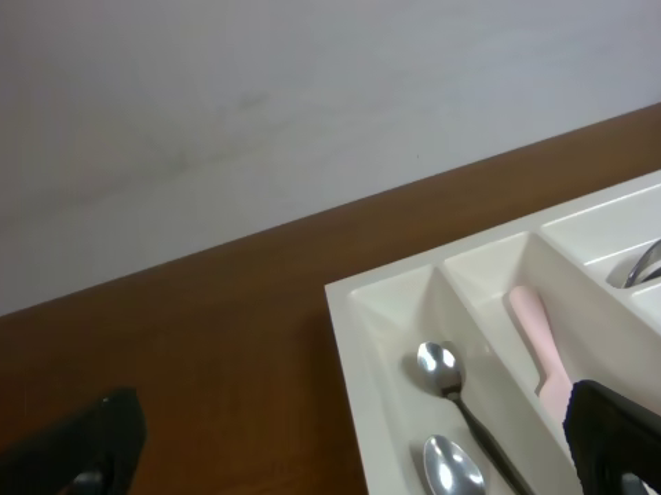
TCP correction for the utensil handle at pixel (481, 432):
3.0 in right, 5.8 in down
forward end effector travel left to the utensil handle at pixel (481, 432):
4.9 in
pre-approach TCP alignment for the spoon at pixel (453, 473):
2.0 in right, 5.5 in down
distance camera to the spoon at pixel (453, 473):
9.3 in
